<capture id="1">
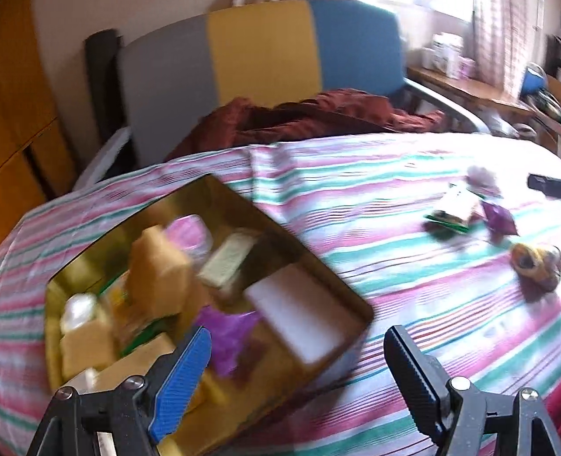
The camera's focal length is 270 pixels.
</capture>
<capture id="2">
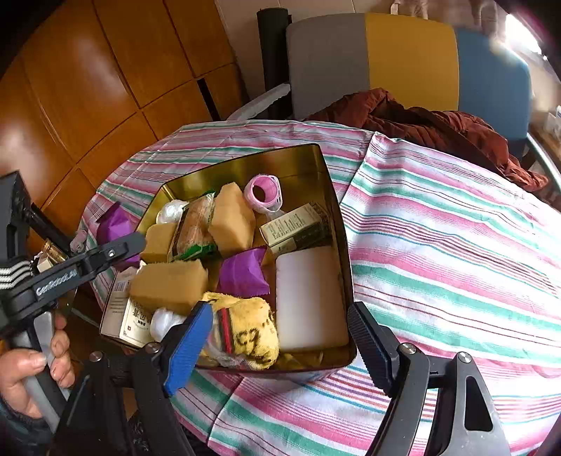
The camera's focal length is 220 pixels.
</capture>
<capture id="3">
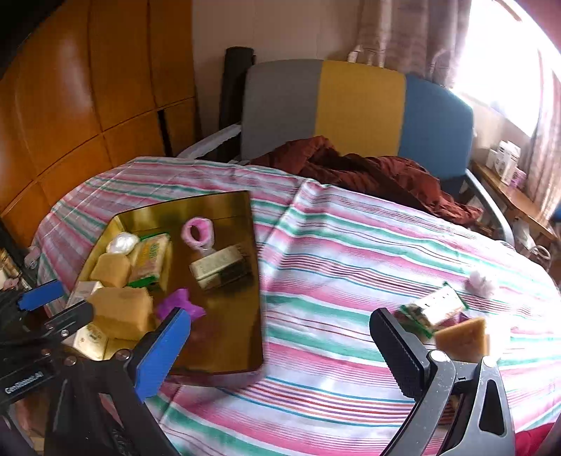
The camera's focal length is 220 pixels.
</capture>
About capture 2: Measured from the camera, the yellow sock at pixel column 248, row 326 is 0.146 meters away.
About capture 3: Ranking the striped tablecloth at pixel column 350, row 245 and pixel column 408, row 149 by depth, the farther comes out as pixel column 408, row 149.
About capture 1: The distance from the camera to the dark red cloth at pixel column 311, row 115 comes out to 0.590 meters.
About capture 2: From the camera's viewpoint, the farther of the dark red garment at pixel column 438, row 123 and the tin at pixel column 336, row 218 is the dark red garment.
